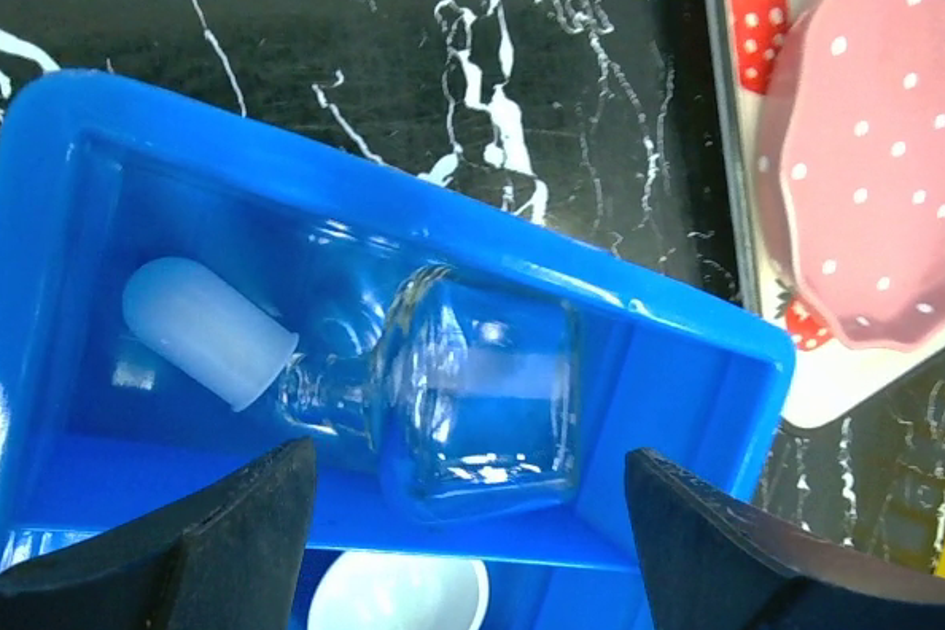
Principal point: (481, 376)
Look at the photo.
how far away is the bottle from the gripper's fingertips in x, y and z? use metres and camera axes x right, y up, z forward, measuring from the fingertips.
-0.003, 0.014, 0.011

